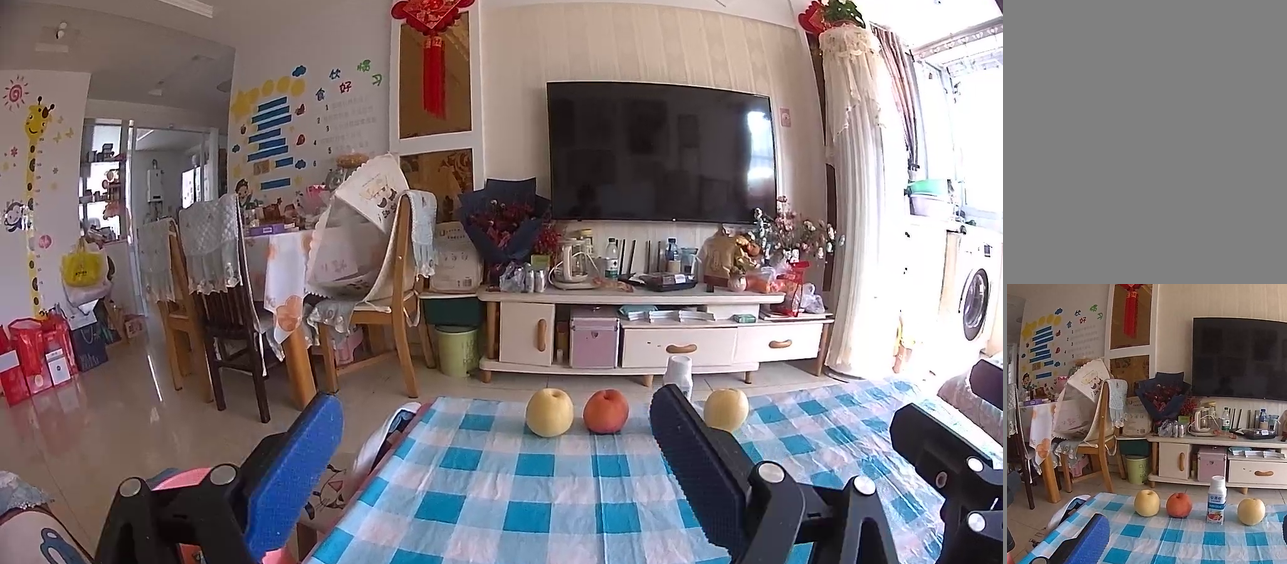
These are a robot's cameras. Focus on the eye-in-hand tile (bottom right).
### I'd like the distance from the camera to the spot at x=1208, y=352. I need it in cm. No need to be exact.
176 cm

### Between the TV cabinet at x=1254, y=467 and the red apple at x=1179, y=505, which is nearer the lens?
The red apple

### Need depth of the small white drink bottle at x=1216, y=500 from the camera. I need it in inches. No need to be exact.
21 in

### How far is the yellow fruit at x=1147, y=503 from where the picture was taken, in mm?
610 mm

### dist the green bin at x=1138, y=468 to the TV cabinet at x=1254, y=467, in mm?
957 mm

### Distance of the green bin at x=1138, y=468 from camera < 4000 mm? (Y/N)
Y

